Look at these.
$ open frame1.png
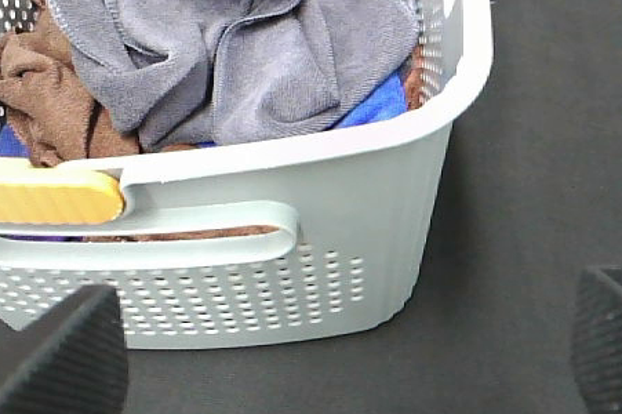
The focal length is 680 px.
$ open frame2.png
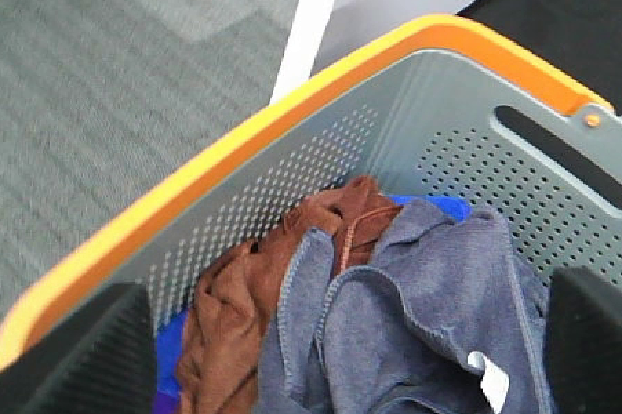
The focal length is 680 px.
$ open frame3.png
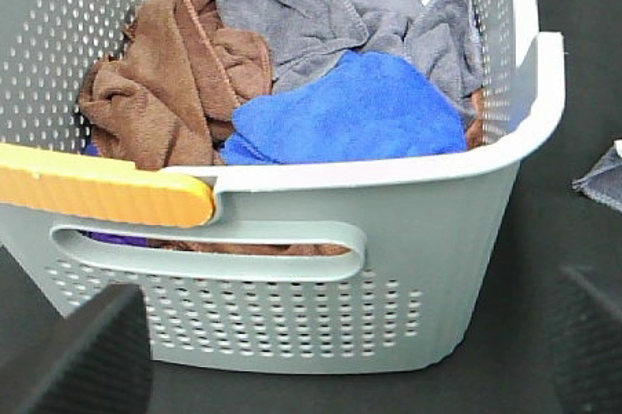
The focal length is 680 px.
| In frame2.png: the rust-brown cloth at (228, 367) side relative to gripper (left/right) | left |
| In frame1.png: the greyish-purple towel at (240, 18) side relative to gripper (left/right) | left |
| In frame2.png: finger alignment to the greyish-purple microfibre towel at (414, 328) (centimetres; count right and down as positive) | [4.3, 15.7] |
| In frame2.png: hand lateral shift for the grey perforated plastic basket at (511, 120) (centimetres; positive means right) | 13.2 |
